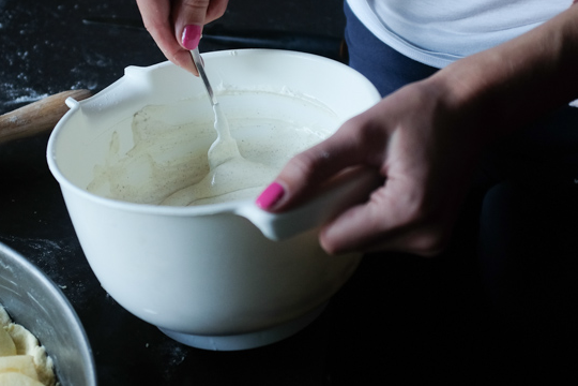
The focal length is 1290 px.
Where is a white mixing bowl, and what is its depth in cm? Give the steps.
Pixel: (204, 240)
Opposite edges: (204, 346), (208, 54)
Apparent size = sqrt((208 - 204)^2 + (346 - 54)^2) = 292 px
Actual size: about 19.5 cm
Depth = focal length * actual size / apparent size = 1290 * 19.5 / 292 = 86.1 cm
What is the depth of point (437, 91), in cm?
80.2
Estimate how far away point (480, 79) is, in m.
0.816
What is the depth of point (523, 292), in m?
1.114
